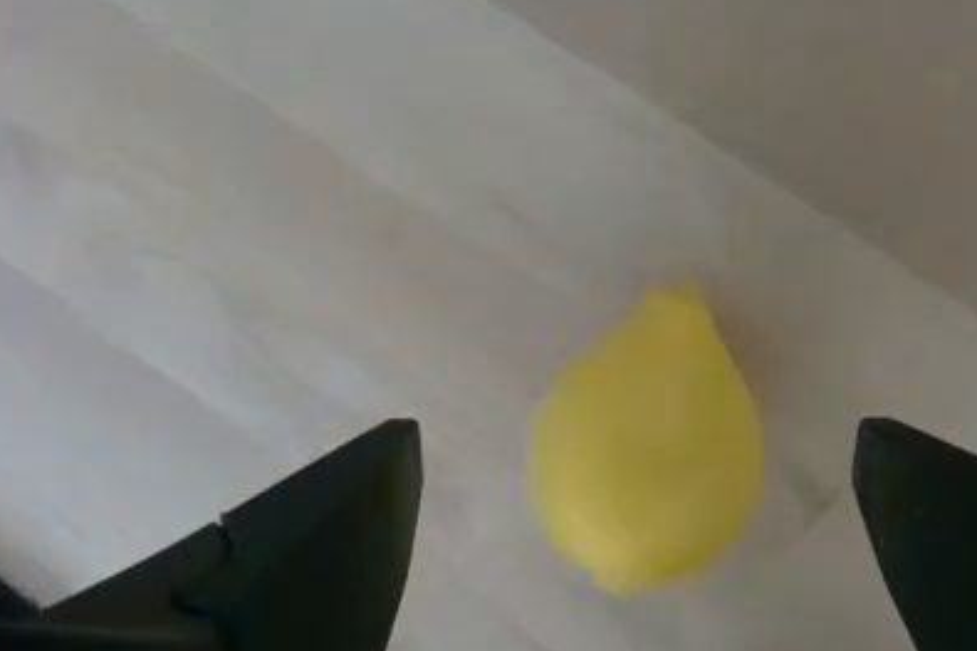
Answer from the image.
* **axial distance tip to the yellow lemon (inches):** 0.9
